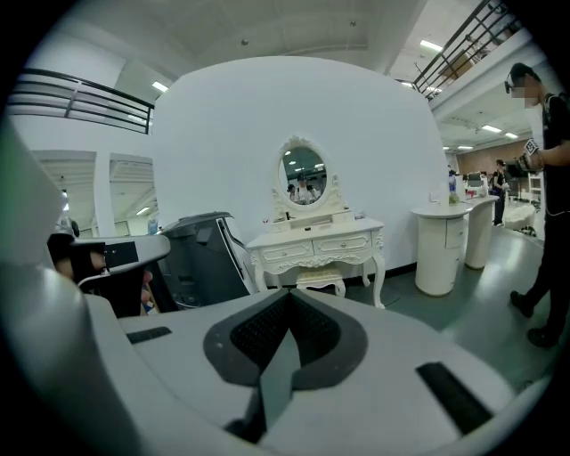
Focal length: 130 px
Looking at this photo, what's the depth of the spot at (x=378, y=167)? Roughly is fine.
41in
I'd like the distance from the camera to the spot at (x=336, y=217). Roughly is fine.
41in
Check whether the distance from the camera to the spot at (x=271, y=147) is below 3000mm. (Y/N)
Y
